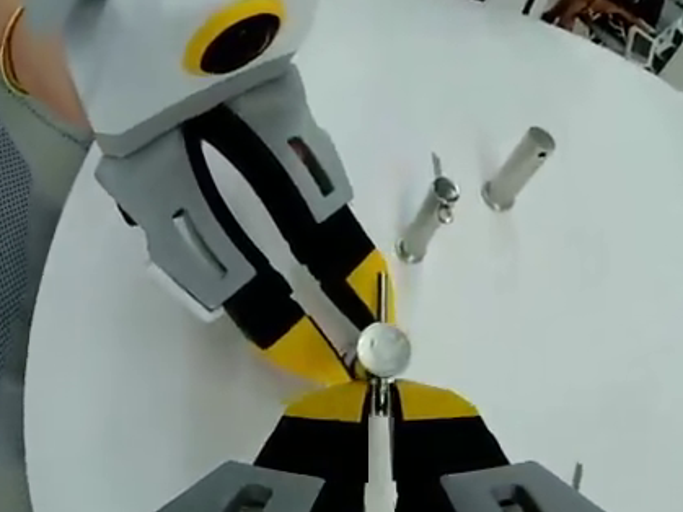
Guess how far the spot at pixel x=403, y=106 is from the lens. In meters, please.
0.256
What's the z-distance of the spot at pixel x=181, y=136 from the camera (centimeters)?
10.1
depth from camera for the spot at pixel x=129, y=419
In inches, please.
5.7
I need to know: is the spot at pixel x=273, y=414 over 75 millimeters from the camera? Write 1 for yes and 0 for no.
1
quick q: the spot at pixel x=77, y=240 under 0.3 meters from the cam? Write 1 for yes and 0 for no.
1
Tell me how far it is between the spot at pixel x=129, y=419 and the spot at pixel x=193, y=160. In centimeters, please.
14.2
